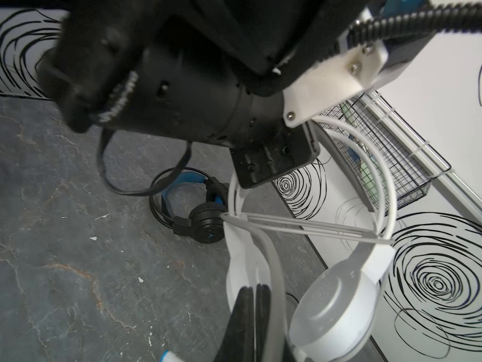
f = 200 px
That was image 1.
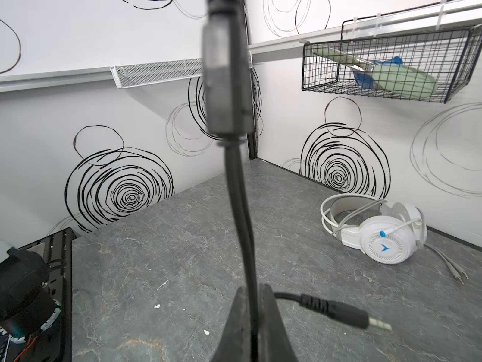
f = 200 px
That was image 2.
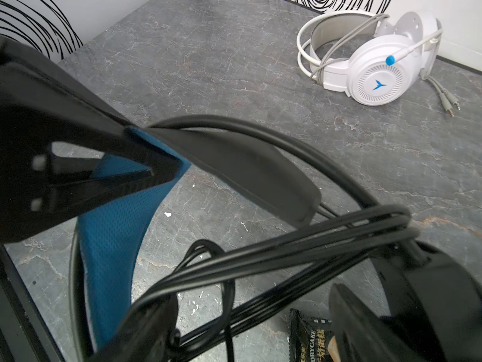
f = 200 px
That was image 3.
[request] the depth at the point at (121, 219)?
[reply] 13.0 centimeters
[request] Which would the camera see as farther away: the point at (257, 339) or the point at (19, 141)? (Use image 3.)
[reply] The point at (257, 339)
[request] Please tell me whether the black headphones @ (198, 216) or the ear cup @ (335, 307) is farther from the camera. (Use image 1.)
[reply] The black headphones
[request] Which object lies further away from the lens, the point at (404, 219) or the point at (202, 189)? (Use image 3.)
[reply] The point at (202, 189)
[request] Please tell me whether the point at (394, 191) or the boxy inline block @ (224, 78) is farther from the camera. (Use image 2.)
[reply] The point at (394, 191)
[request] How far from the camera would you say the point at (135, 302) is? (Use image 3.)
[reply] 7.8 centimeters
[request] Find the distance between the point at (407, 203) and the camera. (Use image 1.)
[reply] 50.9 centimeters
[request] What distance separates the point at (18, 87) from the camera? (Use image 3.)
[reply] 7.4 centimeters
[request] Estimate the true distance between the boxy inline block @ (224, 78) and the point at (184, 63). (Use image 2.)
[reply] 71.5 centimeters
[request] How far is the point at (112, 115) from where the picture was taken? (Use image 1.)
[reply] 7.6 centimeters
